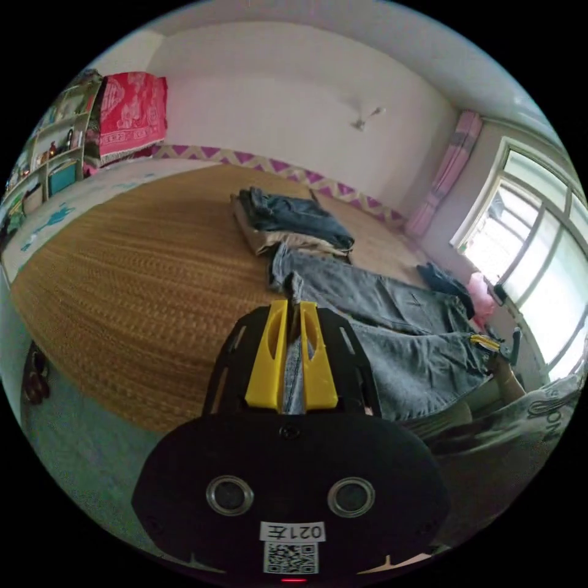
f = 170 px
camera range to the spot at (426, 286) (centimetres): 82.1
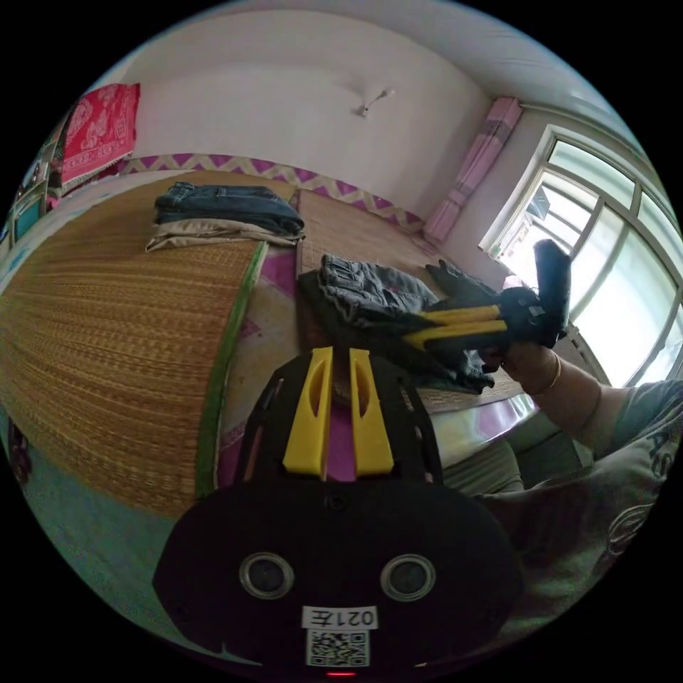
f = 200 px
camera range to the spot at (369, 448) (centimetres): 6.7
